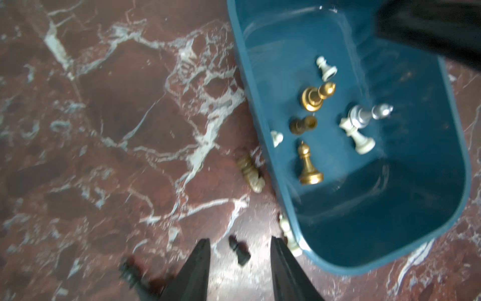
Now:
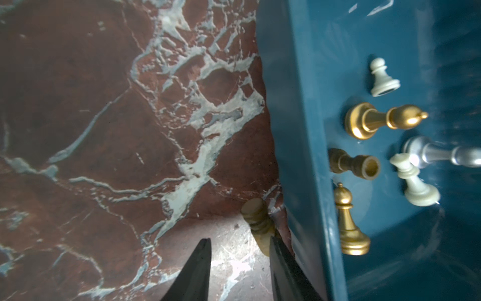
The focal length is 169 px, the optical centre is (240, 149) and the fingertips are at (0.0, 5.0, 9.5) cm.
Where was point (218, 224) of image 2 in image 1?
[222, 174]
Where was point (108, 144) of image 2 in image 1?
[154, 127]
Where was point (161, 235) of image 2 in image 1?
[187, 182]
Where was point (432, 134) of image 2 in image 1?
[369, 103]
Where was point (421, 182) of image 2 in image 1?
[360, 135]
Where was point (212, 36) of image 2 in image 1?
[209, 59]
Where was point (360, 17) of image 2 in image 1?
[304, 34]
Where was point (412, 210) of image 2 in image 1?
[364, 159]
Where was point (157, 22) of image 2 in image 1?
[178, 56]
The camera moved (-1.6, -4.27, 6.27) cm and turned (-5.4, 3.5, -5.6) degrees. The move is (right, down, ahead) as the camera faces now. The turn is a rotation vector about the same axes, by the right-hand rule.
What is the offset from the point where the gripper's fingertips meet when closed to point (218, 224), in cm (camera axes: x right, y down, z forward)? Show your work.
In image 1: (222, 174)
Lens distortion: small
Without the rotation = (222, 174) rotated by (5.4, -3.5, 5.6) degrees = (210, 156)
Shift in y = 156 - 224 = -68 px
Pixels from centre = 156 - 149 = 7 px
Depth = (focal length · move down - pixels from centre · move ahead) / shift = (169 · (-4.27) - 7 · 6.27) / (-68) = (-721.63 - 43.89) / (-68) = -765.52 / (-68) = 11.3 cm
Right of the camera ≈ -1.4 cm
Down from the camera ≈ 4.7 cm
Offset = (right, down, depth) - fingertips = (-1.4, 4.7, 11.3) - (0.0, 5.0, 9.5) = (-1.4, -0.3, 1.8) cm
Between the fingers? no
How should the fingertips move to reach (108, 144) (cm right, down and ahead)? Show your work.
In image 1: (154, 127)
Lens distortion: small
Without the rotation = (154, 127) rotated by (5.4, -3.5, 5.6) degrees = (142, 100)
Shift in y = 100 - 144 = -44 px
Pixels from centre = 100 - 149 = -49 px
Depth = (focal length · move down - pixels from centre · move ahead) / shift = (169 · (-4.27) - (-49) · 6.27) / (-44) = (-721.63 - (-307.23)) / (-44) = -414.4 / (-44) = 9.4 cm
Right of the camera = (x - centre x) · depth / focal length = (108 - 240) · 9.4 / 169 = -7.3 cm
Down from the camera = (y - centre y) · depth / focal length = (144 - 149) · 9.4 / 169 = -0.3 cm
Offset = (right, down, depth) - fingertips = (-7.3, -0.3, 9.4) - (0.0, 5.0, 9.5) = (-7.3, -5.3, -0.1) cm
Between the fingers? no
